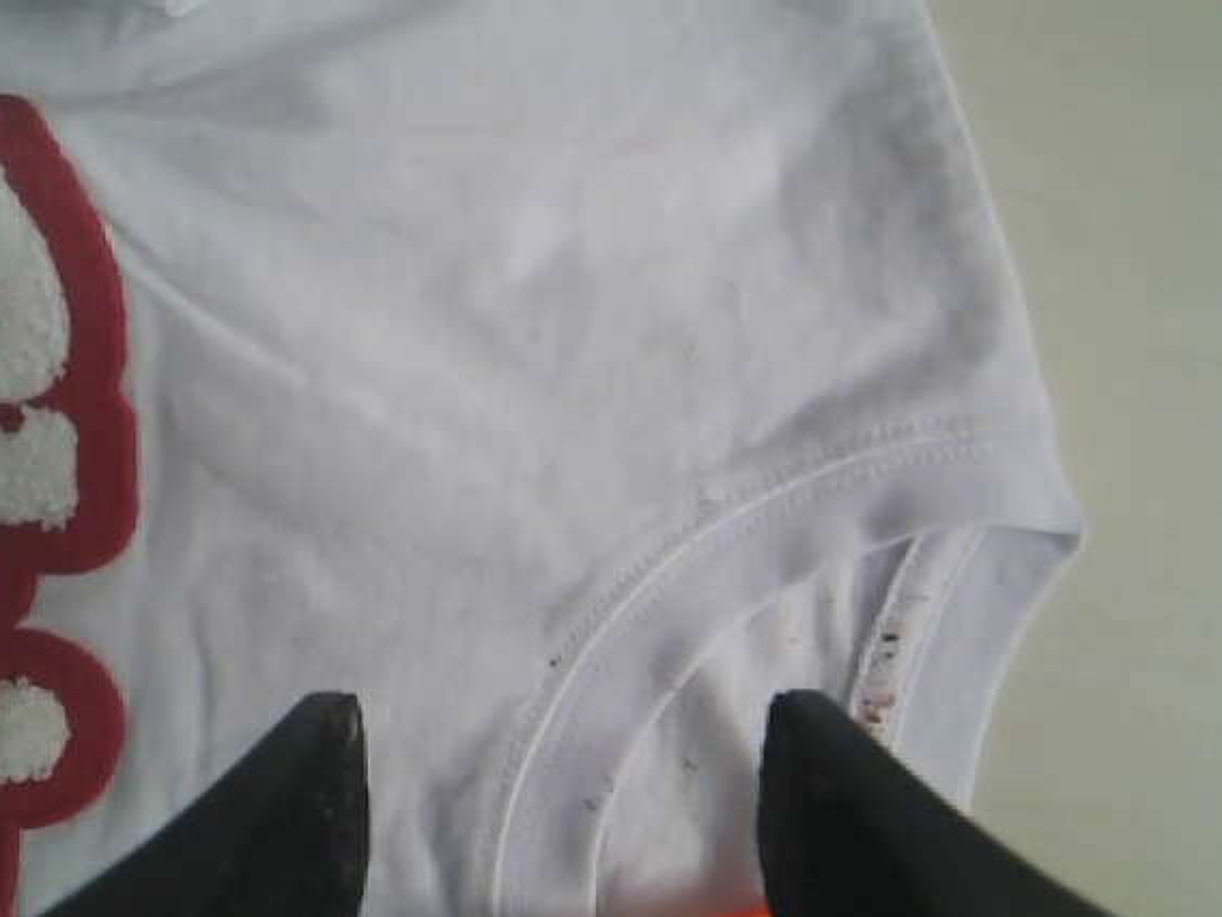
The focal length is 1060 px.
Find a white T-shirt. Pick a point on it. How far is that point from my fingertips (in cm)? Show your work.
Where the fingertips would meet: at (572, 773), depth ~ 12.0 cm
White T-shirt: at (584, 382), depth ~ 19.4 cm
Forward = object depth - fingertip depth = 19.4 - 12.0 = 7.4 cm
Right of the fingertips ~ 0.3 cm
Down from the fingertips ~ -5.1 cm
Distance = sqrt(forward**2 + right**2 + down**2) = sqrt(7.4**2 + 0.3**2 + (-5.1)**2) = 9.0 cm
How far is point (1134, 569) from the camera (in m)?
0.19
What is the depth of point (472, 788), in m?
0.20
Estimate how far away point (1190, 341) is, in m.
0.19
